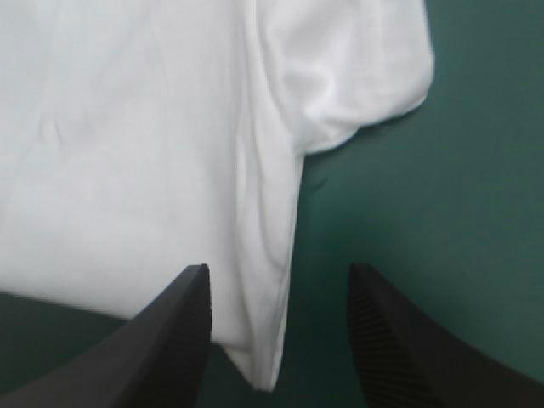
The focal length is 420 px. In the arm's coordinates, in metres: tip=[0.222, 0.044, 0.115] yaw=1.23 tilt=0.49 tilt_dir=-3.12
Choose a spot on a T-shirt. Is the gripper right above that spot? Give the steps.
T-shirt: at (161, 121)
Where the gripper would land: (291, 278)
Gap right in the picture ≈ -0.055 m
Gap up in the picture ≈ 0.061 m
Picture right, in the arm's axes = (cos(yaw), sin(yaw)) = (cos(1.23), sin(1.23)) = (0.334, 0.942)
Picture up, in the arm's axes = (-sin(yaw), cos(yaw)) = (-0.942, 0.334)
Move = gap right × picture right + gap up × picture up = -0.055 × (0.334, 0.942) + 0.061 × (-0.942, 0.334) = (-0.076, -0.031) m
Goal = tip + move = (0.222, 0.044) + (-0.076, -0.031) = (0.146, 0.013) m
Length of the move = √((-0.076)² + (-0.031)²) = 0.082 m
Lined up (within 0.02 m)? 0.082 ≥ 0.02, so no
